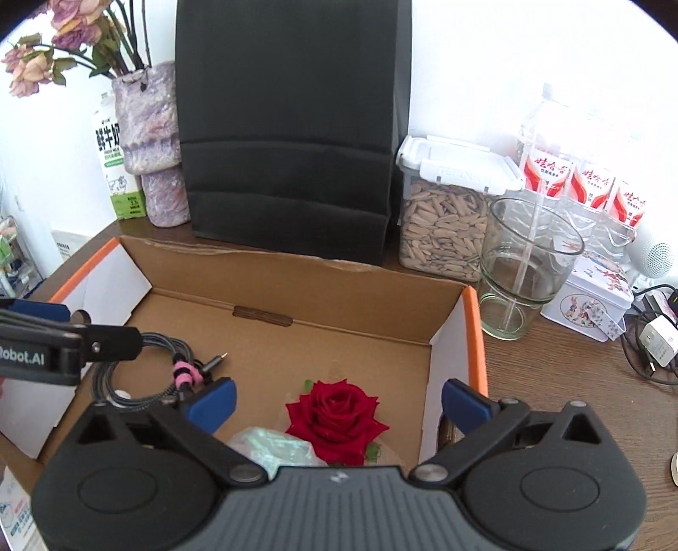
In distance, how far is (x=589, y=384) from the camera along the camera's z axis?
0.220 m

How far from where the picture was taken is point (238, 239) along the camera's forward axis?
14.68 inches

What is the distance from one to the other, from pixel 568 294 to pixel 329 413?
25.8 cm

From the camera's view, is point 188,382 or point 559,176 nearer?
point 188,382

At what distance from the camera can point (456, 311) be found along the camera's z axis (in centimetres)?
21.4

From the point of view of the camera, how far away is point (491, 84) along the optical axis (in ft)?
0.846

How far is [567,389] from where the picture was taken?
0.220 m

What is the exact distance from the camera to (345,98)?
0.229m

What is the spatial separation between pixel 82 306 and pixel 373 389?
0.885 feet

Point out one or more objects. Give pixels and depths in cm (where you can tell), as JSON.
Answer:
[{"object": "tin", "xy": [589, 296], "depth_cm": 24.1}, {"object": "glass", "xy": [526, 266]}, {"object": "red rose", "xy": [334, 416], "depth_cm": 17.5}]

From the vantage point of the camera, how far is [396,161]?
0.263 meters

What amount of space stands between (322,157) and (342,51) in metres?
0.106

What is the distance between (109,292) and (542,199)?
1.471 ft

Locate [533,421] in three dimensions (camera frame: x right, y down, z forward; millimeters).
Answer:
(55, 33, 74)

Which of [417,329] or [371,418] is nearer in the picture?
[371,418]

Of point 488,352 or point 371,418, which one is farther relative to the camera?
point 488,352

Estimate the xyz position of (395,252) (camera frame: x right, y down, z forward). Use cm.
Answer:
(6.3, -6.2, 35.3)

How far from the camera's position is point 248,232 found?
14.29 inches
